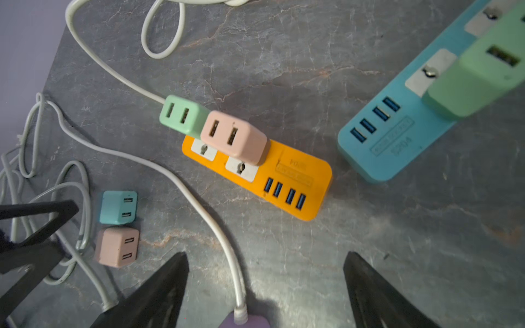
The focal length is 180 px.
Q1. If the camera faces along -z, as in OpenGL, which would have the larger z coordinate, the green plug @ column 474, row 82 or the teal plug @ column 119, row 202?
A1. the green plug

Q2. If I push the teal plug @ column 119, row 202 from its right side, will it move toward the centre or away from the centre of the photo?
A2. away from the centre

Q3. If the camera image is displayed rotated a half-turn, which side, left or right, would the green plug @ column 474, row 82 be on relative to the teal plug @ column 119, row 202?
A3. left

Q4. Which vertical line of a 3x3 composition grid lies closer to the green plug @ column 474, row 82: left or right?
A4. right

Q5. If y coordinates were measured upward from the bottom edge of the photo, which of the teal plug @ column 119, row 202 or the green plug @ column 474, row 82 would have the larger y?
A5. the green plug

Q6. In a Cartesian frame with y pointing up over the image, would subtracting the y of the green plug @ column 474, row 82 from the y of the teal plug @ column 119, row 202 give a negative or positive number?
A6. negative

